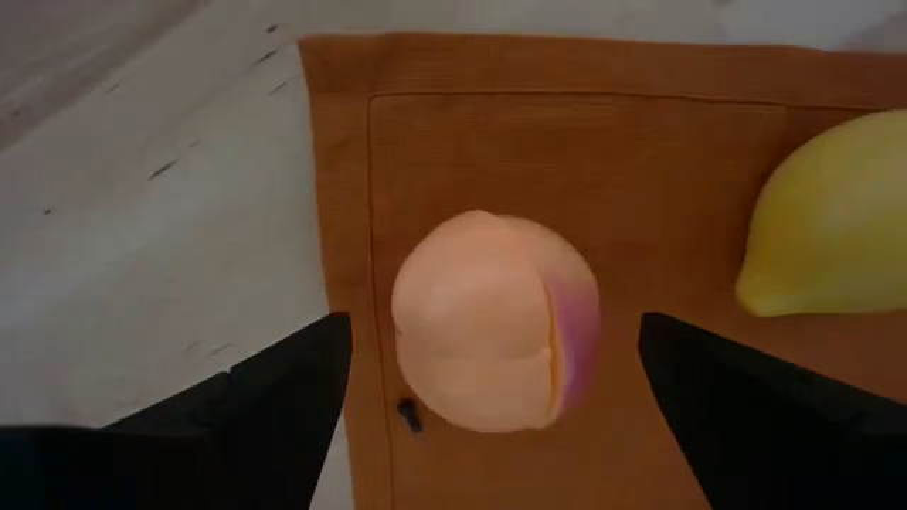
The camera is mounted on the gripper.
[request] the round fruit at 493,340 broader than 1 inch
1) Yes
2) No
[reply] 1
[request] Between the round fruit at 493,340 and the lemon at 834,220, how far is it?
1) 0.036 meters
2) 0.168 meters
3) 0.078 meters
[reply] 3
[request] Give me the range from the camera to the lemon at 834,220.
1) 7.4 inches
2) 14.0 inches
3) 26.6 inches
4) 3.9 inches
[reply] 4
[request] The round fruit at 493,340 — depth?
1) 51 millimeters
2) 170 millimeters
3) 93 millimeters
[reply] 3
